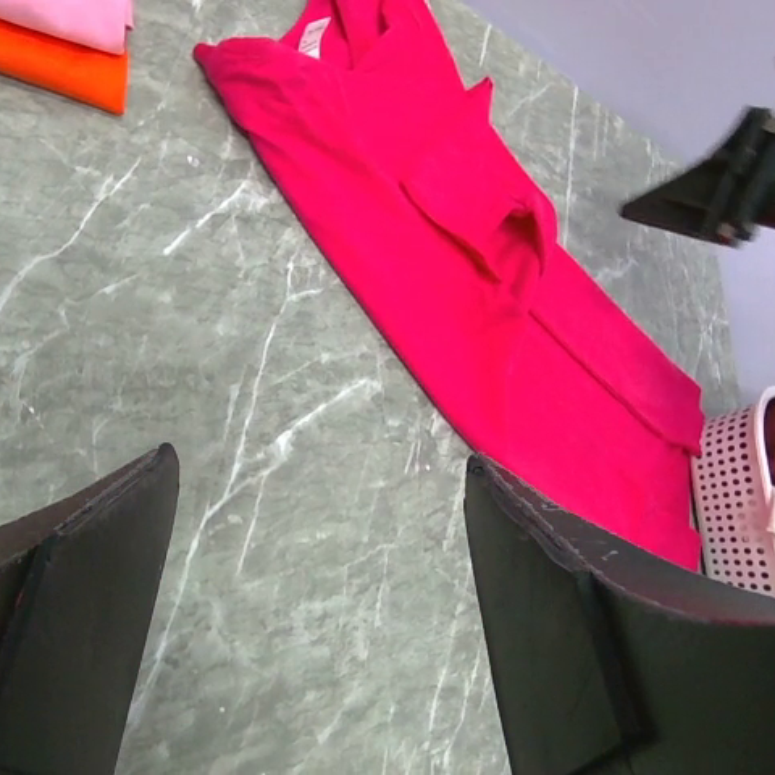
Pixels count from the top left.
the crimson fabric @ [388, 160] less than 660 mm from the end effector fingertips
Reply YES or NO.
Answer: YES
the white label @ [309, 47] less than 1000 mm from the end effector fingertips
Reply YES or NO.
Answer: YES
